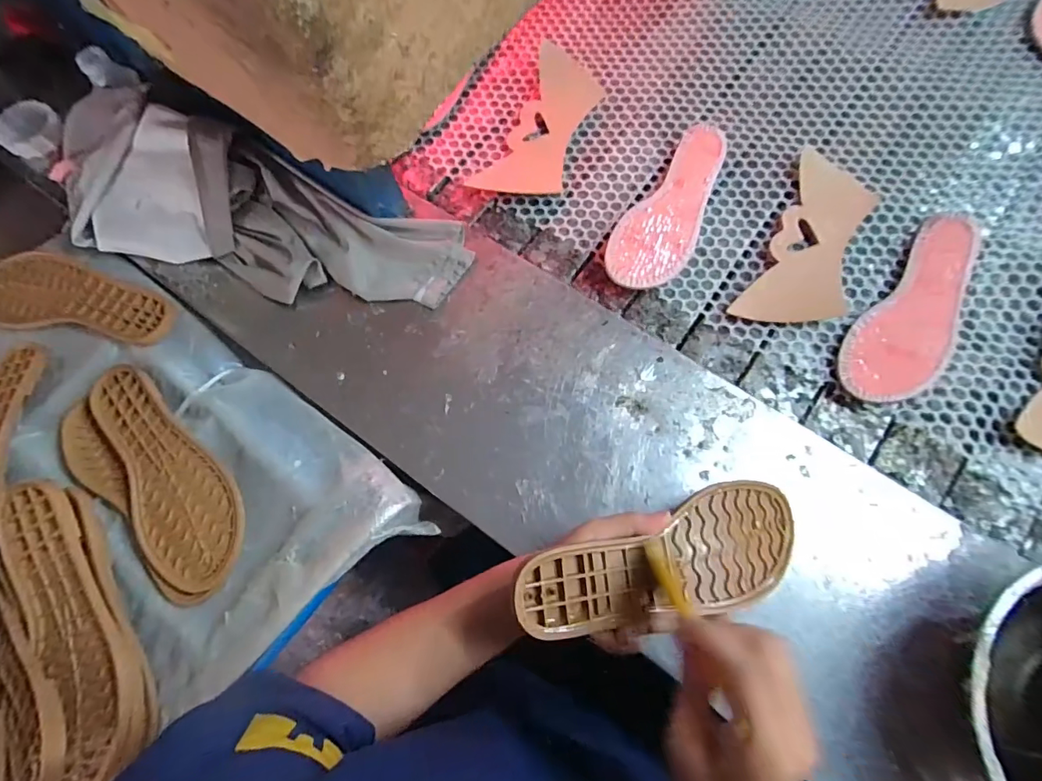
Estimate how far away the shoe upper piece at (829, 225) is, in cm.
50.4
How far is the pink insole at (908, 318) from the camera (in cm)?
47.6
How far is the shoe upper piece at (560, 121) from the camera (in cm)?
56.9
